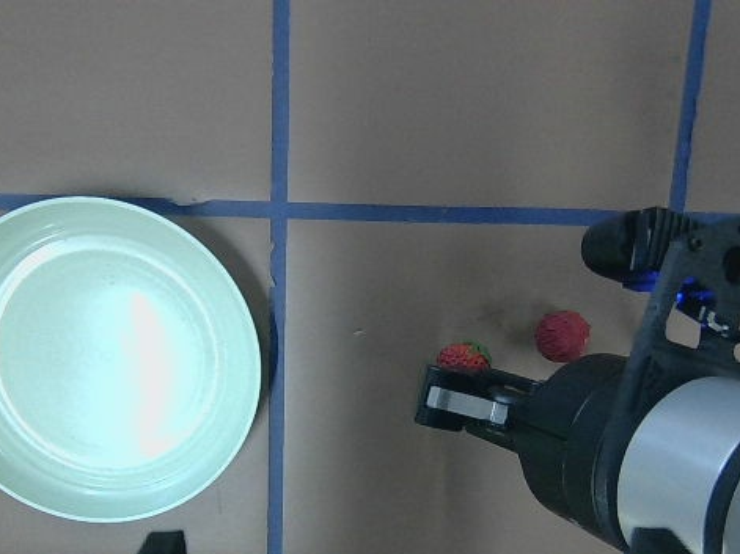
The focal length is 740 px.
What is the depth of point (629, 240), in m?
0.280
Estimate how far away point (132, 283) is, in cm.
43.7
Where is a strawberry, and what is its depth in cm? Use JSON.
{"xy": [468, 357], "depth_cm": 43.0}
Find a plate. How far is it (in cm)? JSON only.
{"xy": [95, 353], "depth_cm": 44.8}
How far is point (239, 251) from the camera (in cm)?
43.8
